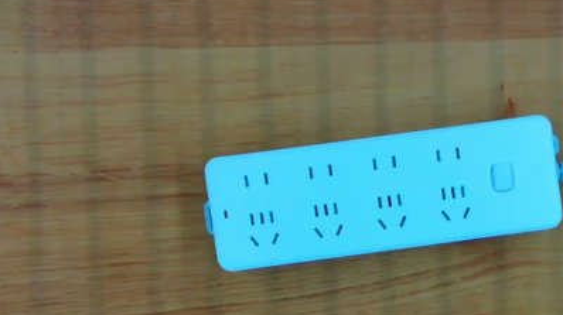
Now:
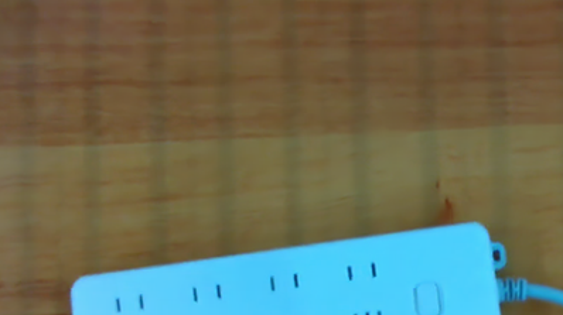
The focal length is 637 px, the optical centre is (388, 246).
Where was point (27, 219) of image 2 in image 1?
[150, 112]
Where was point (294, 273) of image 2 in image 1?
[392, 155]
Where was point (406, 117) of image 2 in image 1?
[477, 29]
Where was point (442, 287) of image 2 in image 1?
[513, 166]
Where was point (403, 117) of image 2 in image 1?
[474, 29]
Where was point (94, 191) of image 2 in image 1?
[209, 88]
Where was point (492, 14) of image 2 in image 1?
out of view
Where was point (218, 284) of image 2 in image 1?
[329, 164]
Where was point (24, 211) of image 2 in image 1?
[147, 104]
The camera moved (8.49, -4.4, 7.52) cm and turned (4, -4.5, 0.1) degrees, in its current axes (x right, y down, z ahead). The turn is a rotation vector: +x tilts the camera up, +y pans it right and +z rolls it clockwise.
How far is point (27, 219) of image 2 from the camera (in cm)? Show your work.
Same point in image 1: (150, 112)
Lens distortion: small
Without the rotation = (150, 112) rotated by (-4, 4.5, -0.1) degrees = (208, 161)
Disparity in x = 208 - 27 = 181 px
Pixels from centre = 208 - 388 = -180 px
Depth = (focal length × move right - pixels from centre × move ahead) / disparity = (637 × 8.49 - (-180) × 7.52) / 181 = (5408.13 - (-1353.6)) / 181 = 6761.73 / 181 = 37.4 cm
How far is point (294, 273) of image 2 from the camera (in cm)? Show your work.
Same point in image 1: (392, 155)
Lens distortion: small
Without the rotation = (392, 155) rotated by (-4, 4.5, -0.1) degrees = (442, 200)
Disparity in x = 442 - 294 = 148 px
Pixels from centre = 442 - 388 = 54 px
Depth = (focal length × move right - pixels from centre × move ahead) / disparity = (637 × 8.49 - 54 × 7.52) / 148 = (5408.13 - 406.08) / 148 = 5002.05 / 148 = 33.8 cm
